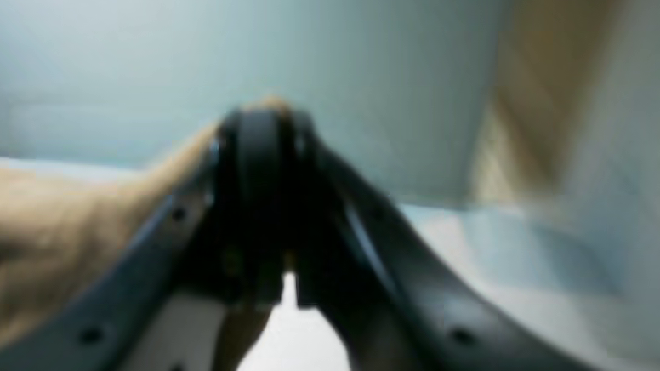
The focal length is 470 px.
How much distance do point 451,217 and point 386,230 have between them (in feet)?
1.849

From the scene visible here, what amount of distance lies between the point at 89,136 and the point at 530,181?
2.057 ft

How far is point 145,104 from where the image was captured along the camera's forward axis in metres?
0.575

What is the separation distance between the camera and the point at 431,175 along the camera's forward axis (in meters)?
0.619

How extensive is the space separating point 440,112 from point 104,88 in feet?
1.373

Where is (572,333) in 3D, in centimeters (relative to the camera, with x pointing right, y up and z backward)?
(24.3, -14.9, -50.1)

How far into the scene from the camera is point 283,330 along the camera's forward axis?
0.461 meters

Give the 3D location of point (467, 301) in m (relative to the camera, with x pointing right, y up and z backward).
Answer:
(0.019, -0.016, -0.067)

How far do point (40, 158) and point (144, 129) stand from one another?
17.7 centimetres

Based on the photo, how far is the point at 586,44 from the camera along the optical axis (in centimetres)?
59.9

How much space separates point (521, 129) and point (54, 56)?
2.188 ft

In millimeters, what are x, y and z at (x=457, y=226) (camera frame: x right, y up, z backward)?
(158, -52, -610)

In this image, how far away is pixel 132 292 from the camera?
0.064 m

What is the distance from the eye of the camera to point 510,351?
0.058m

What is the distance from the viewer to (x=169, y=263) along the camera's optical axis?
7.1 centimetres

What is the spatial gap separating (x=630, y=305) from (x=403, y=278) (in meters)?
0.573

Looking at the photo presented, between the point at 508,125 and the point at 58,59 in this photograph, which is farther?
the point at 508,125

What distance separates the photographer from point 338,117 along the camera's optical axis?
576mm

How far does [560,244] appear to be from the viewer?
1.980 ft

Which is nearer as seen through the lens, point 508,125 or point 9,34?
point 9,34
